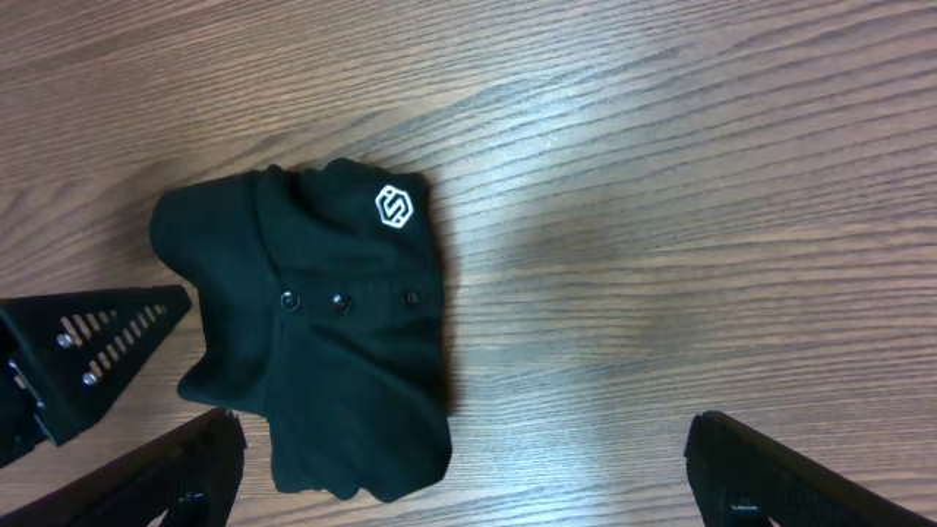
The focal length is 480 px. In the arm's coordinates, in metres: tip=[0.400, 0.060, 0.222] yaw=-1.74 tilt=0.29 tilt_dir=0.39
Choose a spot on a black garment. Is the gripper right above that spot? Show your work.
Black garment: pixel (300, 249)
Going straight down, the gripper lands at: (519, 251)
Error right in the picture ≈ -0.135 m
Error up in the picture ≈ 0.003 m
Picture right, in the arm's axes = (cos(yaw), sin(yaw)) = (cos(-1.74), sin(-1.74)) = (-0.168, -0.986)
Picture up, in the arm's axes = (-sin(yaw), cos(yaw)) = (0.986, -0.168)
Move = error right · picture right + error up · picture up = -0.135 · (-0.168, -0.986) + 0.003 · (0.986, -0.168) = (0.026, 0.133) m
New position = tip + move = (0.400, 0.060) + (0.026, 0.133) = (0.426, 0.193) m
Length of the move = √(0.026² + 0.133²) = 0.136 m
Lined up (within 0.02 m)? 0.136 ≥ 0.02, so no
